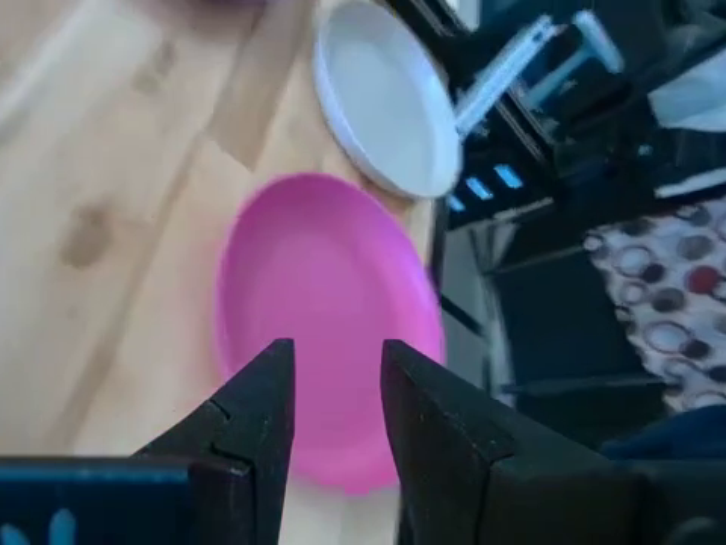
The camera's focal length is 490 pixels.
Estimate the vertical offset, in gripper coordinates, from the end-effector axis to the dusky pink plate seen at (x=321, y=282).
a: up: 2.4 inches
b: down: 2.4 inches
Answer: b: down: 2.4 inches
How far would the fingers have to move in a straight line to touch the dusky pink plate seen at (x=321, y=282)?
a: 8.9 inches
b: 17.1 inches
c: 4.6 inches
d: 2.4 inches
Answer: a: 8.9 inches
